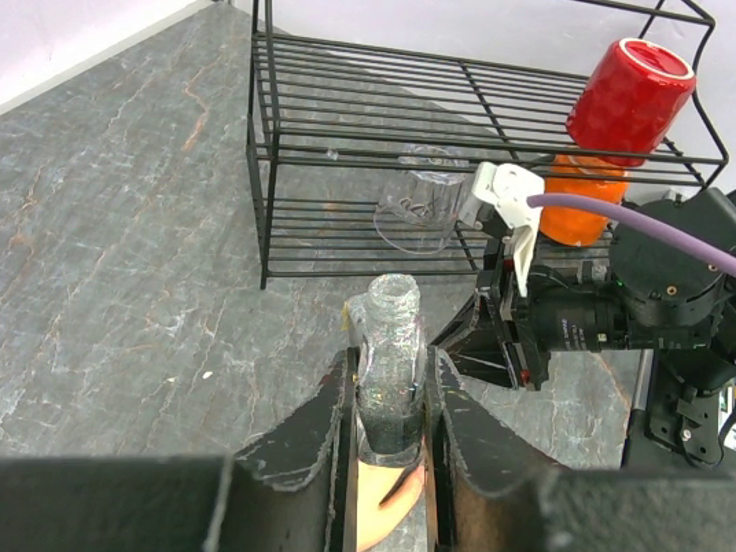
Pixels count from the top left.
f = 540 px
Query: I'd like the distance from the camera to the spot at (184, 356). (in cm) Tell me briefly.
Result: Roughly 45.1 centimetres from the viewpoint.
Query: Which is at a greater distance from the camera, the spot at (401, 269) or the spot at (500, 298)? Tell me briefly.
Result: The spot at (401, 269).
Query: In three-dimensional space, how far apart are the spot at (401, 269) and the spot at (571, 327) (cm)? Tell me briefly.
Result: Best guess: 23.2 centimetres.
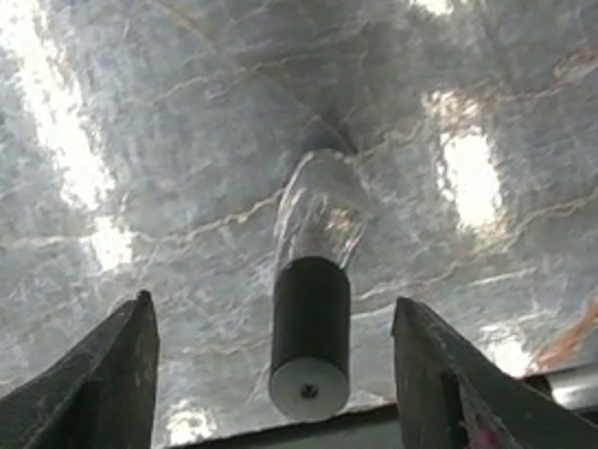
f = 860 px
Query: I'd like the distance from the camera to the spot at (345, 244). (in cm) Tell me briefly.
Result: Roughly 19.2 centimetres from the viewpoint.
Query: Which is at a greater distance from the camera, the spot at (31, 108) or the spot at (340, 309)? Tell me briefly.
Result: The spot at (31, 108).
Query: In three-dimensional space, how far apart are the spot at (244, 436) and the spot at (353, 101) (cm)? Tell me briefly.
Result: Best guess: 10.4 centimetres.
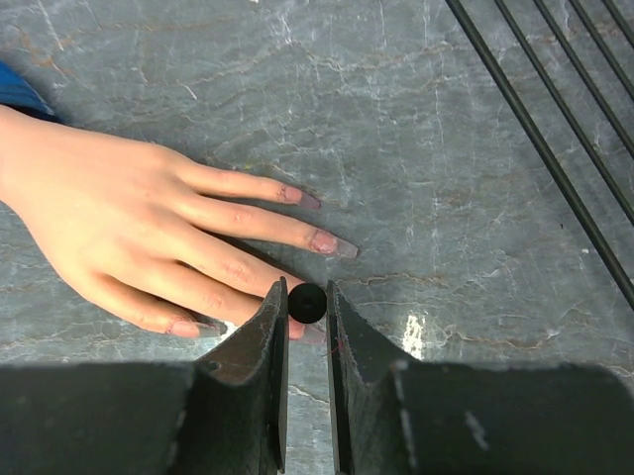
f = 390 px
Query: I'd like the distance from the camera to the spot at (120, 86). (in cm) Tell me briefly.
Result: Roughly 22.9 centimetres from the viewpoint.
Query: Which is at a greater distance from the camera, the spot at (559, 303) or the spot at (44, 262)? Tell me briefly.
Result: The spot at (44, 262).
Query: In three-dimensional space, how far apart are the spot at (120, 86) and the spot at (44, 262) (cm)? Tell me briefly.
Result: Best guess: 11.3 centimetres.
